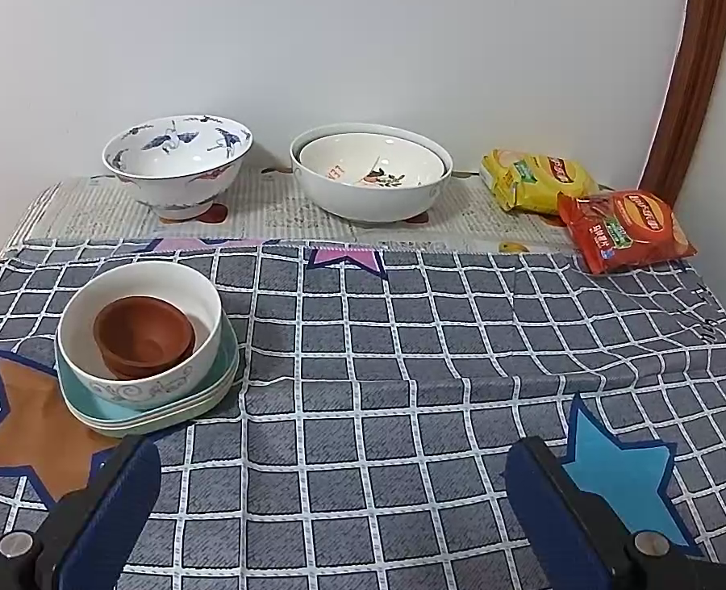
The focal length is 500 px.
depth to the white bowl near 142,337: 13.4 inches
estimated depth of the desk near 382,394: 14.3 inches
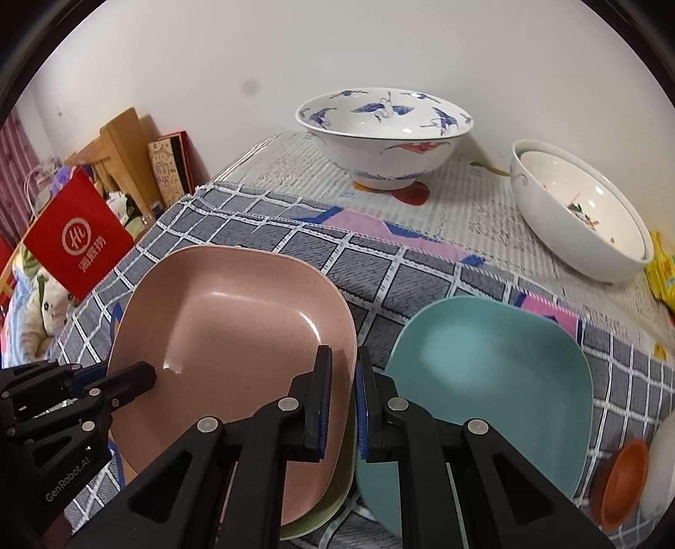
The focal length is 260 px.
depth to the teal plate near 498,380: 5.4 inches
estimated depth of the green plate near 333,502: 3.2 inches
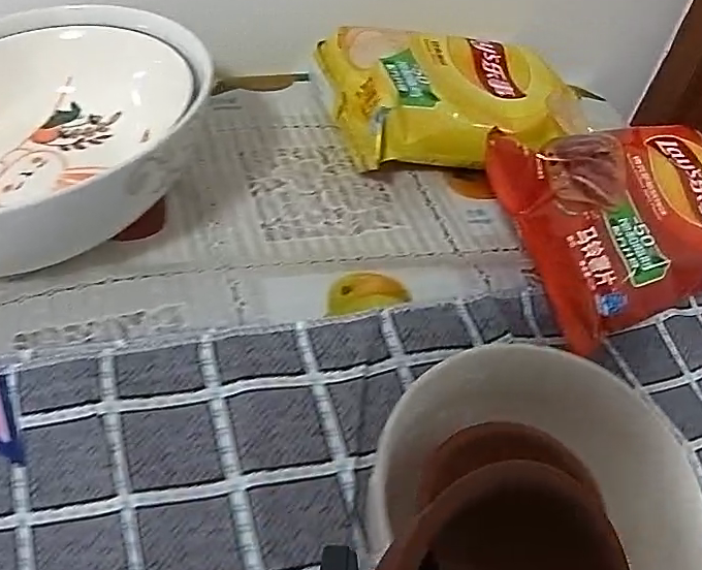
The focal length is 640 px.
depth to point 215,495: 8.7 inches
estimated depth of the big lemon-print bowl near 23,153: 12.4 inches
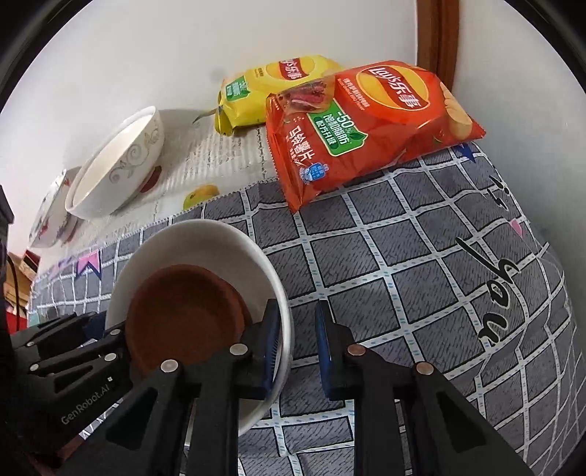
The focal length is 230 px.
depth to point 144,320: 4.0 inches
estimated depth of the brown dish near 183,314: 4.4 inches
